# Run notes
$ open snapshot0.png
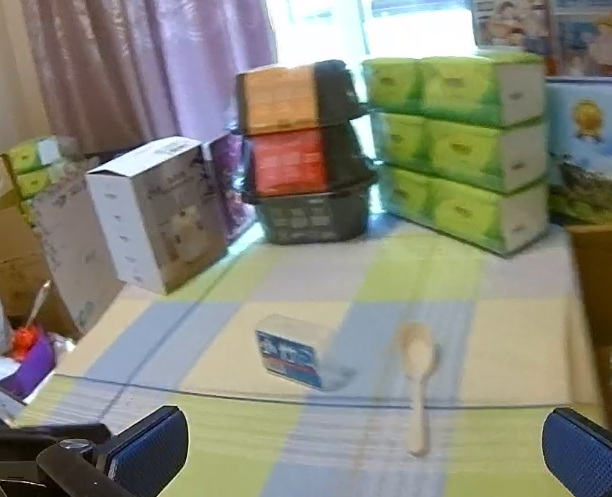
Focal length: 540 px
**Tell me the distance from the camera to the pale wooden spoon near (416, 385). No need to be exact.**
48 centimeters.

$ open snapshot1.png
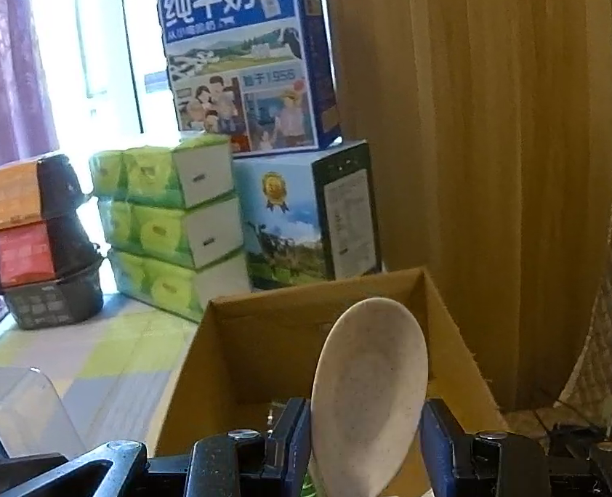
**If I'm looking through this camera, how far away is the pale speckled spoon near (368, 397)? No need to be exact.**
14 centimeters.

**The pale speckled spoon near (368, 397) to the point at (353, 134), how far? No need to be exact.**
74 centimeters.

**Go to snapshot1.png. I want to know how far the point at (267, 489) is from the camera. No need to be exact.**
9 centimeters.

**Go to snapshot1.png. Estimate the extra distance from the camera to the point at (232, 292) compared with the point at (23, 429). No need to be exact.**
61 centimeters.

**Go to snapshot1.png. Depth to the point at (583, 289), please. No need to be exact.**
97 centimeters.

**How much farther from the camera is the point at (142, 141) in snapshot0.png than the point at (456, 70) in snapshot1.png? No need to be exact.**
104 centimeters.

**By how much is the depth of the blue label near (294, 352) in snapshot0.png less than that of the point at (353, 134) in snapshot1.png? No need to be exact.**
34 centimeters.

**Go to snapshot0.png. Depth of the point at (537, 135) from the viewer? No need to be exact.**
62 centimeters.

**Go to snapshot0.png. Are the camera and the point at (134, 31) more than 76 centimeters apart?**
Yes.

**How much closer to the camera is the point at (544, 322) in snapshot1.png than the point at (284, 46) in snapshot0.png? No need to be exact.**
64 centimeters.

